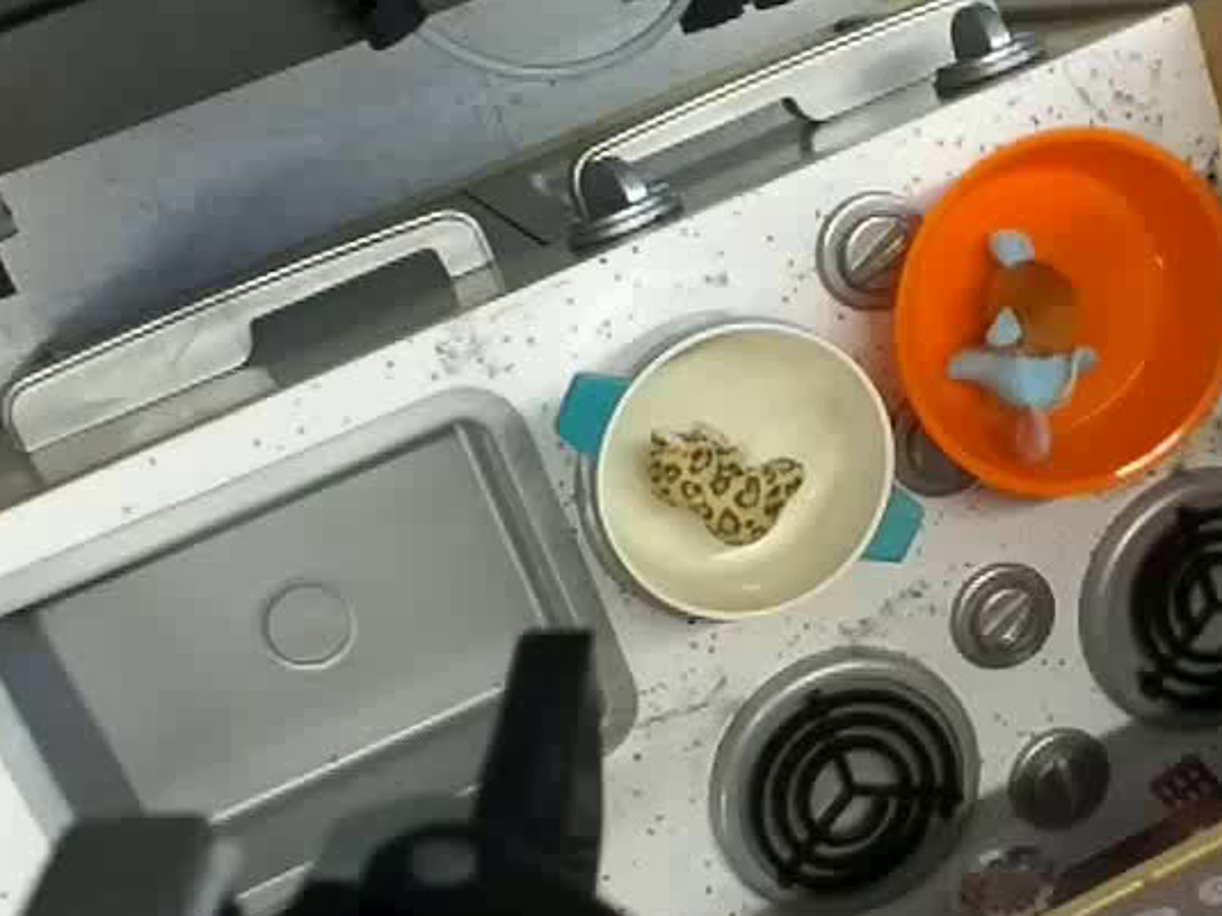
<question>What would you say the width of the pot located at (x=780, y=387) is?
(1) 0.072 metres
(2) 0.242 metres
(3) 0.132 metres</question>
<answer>3</answer>
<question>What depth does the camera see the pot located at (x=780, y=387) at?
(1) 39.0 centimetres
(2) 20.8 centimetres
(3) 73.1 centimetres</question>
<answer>3</answer>
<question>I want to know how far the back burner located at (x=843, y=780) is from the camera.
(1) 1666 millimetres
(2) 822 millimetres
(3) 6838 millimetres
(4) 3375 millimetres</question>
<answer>2</answer>
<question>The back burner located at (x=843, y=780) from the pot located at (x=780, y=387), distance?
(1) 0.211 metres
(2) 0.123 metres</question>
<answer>1</answer>
